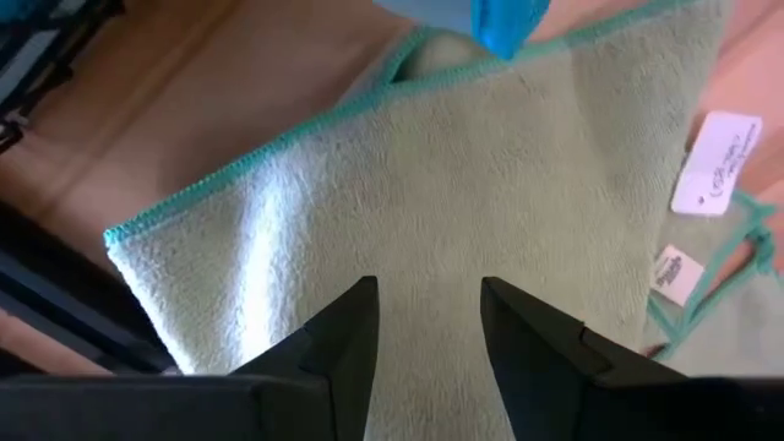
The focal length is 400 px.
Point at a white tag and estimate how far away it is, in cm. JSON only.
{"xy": [730, 130], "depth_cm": 18.8}
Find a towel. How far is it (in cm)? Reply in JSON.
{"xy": [491, 169], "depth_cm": 15.2}
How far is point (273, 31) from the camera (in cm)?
14.2
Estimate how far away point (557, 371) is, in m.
0.066
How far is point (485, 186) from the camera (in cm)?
15.1
